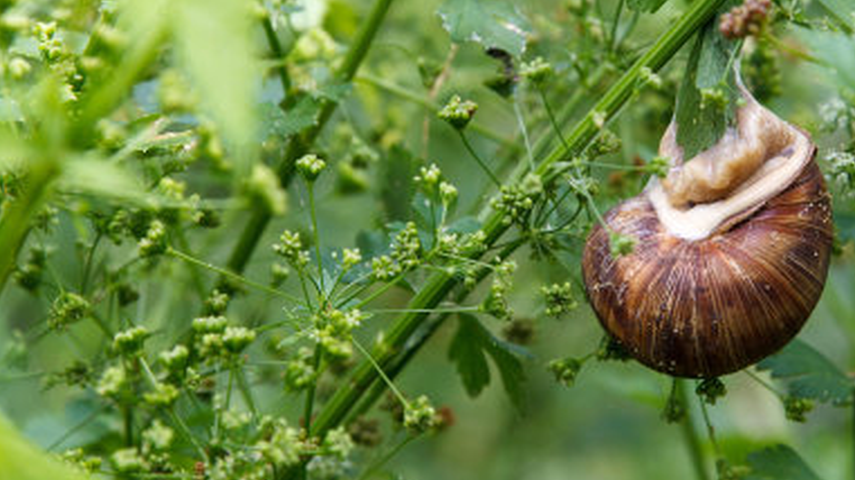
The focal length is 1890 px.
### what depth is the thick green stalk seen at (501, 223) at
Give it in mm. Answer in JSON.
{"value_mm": 289}

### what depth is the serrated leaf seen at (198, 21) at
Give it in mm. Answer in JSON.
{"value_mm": 206}

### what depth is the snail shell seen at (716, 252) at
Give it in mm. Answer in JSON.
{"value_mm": 277}

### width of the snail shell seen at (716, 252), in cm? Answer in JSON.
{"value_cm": 4.1}

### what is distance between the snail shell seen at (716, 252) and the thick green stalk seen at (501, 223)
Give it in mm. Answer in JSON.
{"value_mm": 34}

